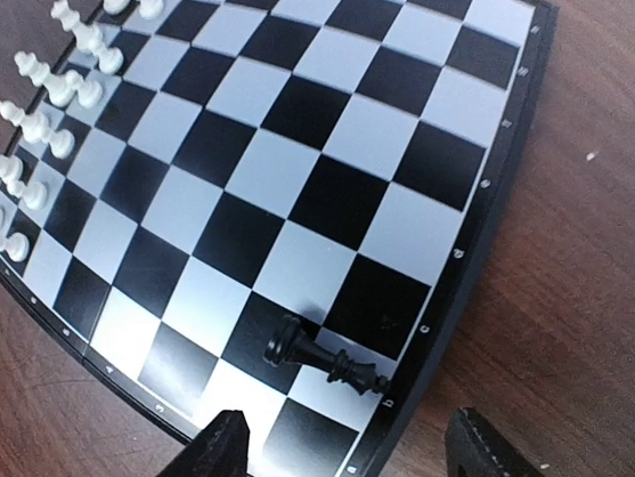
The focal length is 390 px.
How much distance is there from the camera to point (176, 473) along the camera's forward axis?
0.210ft

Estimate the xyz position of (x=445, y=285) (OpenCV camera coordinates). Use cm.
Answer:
(4.9, 1.8, 14.2)

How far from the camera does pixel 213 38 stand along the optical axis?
18.2 cm

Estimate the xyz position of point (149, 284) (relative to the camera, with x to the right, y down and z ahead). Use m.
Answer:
(-0.075, 0.021, 0.161)

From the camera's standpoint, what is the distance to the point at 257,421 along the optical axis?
14.3cm

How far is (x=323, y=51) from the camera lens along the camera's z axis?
169 millimetres

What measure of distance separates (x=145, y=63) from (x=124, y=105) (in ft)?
0.09

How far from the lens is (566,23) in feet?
0.56

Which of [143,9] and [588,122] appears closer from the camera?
[588,122]

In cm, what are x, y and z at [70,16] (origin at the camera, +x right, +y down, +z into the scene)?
(-14.9, -12.8, 17.1)

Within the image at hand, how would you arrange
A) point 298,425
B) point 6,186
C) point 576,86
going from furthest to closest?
point 6,186 > point 576,86 > point 298,425

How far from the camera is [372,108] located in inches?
6.30

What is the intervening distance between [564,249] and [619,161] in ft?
0.20

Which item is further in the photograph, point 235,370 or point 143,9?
point 143,9

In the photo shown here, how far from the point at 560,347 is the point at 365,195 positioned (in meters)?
0.11

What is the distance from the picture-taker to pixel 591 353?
14.0cm

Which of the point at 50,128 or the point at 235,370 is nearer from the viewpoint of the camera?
the point at 235,370

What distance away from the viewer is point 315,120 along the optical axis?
16.3cm

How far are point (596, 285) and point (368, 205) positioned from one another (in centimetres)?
11.4

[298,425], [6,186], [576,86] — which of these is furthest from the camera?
[6,186]

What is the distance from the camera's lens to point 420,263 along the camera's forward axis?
0.14 m

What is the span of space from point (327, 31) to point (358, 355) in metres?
0.15

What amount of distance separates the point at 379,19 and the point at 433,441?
198 millimetres
